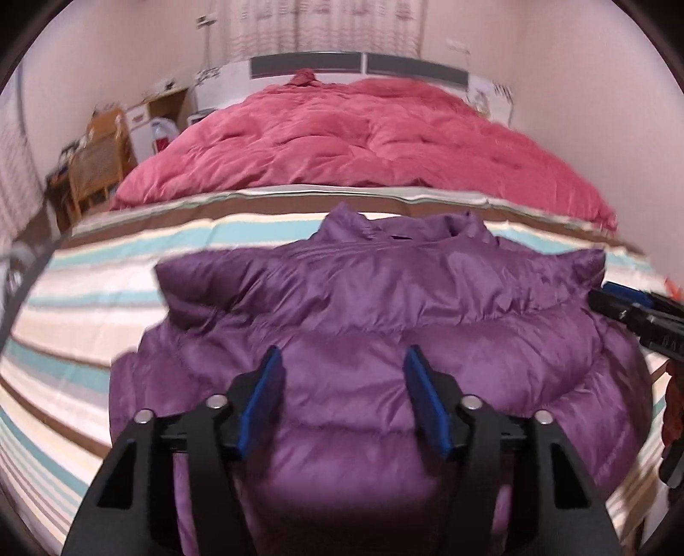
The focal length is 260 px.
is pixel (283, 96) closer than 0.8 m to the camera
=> no
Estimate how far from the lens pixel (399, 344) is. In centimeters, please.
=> 13.5 cm
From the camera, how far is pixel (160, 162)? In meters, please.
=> 0.500 m
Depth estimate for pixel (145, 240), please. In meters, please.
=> 0.293 m
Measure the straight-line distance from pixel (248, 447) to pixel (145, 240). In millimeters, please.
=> 361 mm
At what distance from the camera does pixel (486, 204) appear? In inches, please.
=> 14.5 in
